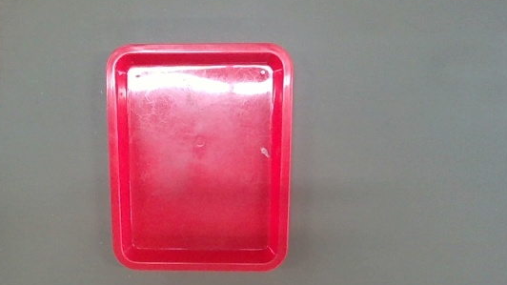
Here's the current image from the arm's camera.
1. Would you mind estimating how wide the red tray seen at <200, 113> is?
0.262 meters
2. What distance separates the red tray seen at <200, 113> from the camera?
0.554 meters
